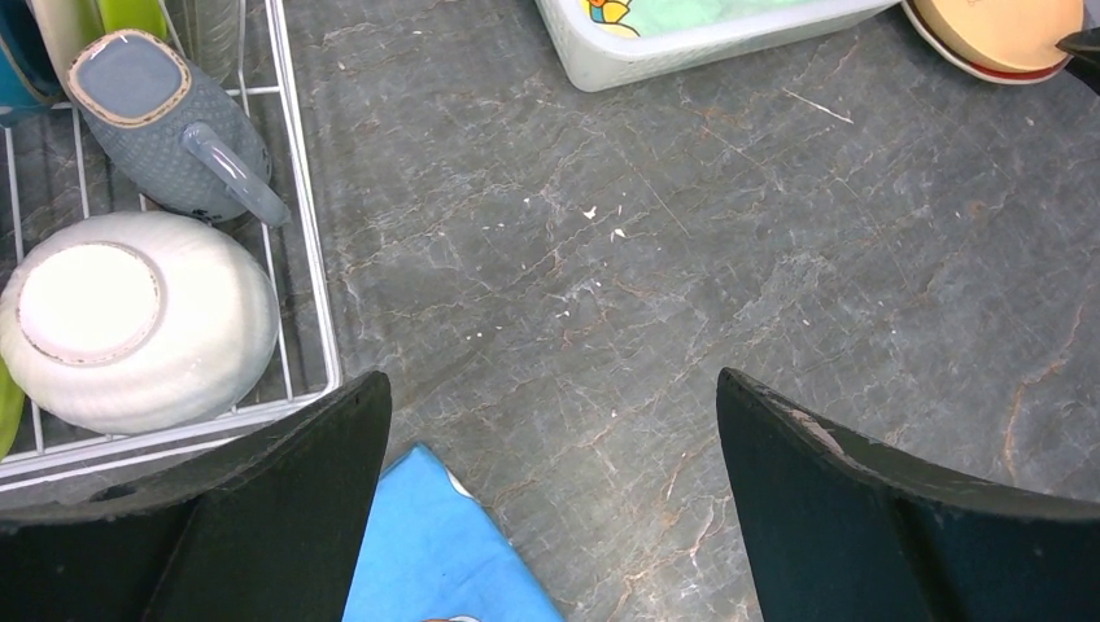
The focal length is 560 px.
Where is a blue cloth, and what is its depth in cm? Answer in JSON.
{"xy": [441, 570], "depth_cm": 32.0}
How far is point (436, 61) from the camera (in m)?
0.397
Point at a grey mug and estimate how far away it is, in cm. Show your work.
Pixel: (170, 126)
Edge pixels: (138, 183), (227, 94)
Apparent size = √((227 - 138)² + (183 - 94)²) = 126 px
Real size ≈ 6.0 cm
Depth = focal length · real size / apparent size = 560 · 6.0 / 126 = 26.7 cm
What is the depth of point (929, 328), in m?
0.449
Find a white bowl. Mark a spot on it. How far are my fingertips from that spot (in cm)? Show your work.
Where the fingertips would meet: at (551, 383), depth ≈ 14.9 cm
White bowl: at (139, 307), depth ≈ 24.3 cm
Ahead = object depth - fingertip depth = 24.3 - 14.9 = 9.4 cm
Right of the fingertips ≈ -18.1 cm
Down from the fingertips ≈ -2.1 cm
Distance = √(ahead² + right² + down²) = √(9.4² + (-18.1)² + (-2.1)²) = 20.5 cm
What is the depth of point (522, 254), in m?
0.383
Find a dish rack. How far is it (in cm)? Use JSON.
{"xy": [70, 452], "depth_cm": 29.7}
